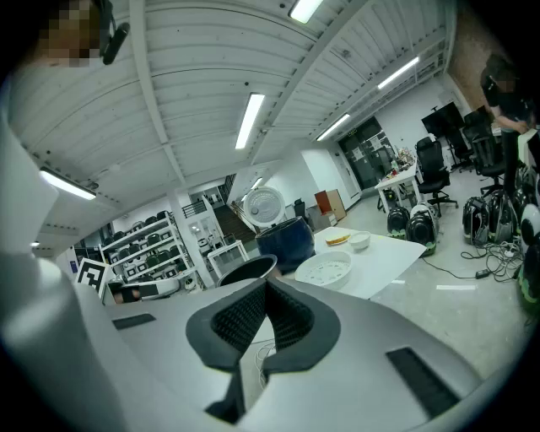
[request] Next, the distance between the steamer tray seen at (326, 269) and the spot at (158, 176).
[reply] 358 centimeters.
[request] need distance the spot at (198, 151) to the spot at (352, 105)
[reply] 394 centimeters.
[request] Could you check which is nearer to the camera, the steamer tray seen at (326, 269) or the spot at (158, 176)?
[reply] The steamer tray seen at (326, 269).
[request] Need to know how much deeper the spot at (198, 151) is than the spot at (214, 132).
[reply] 37 centimeters.
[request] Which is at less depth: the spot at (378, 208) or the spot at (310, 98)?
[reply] The spot at (310, 98).
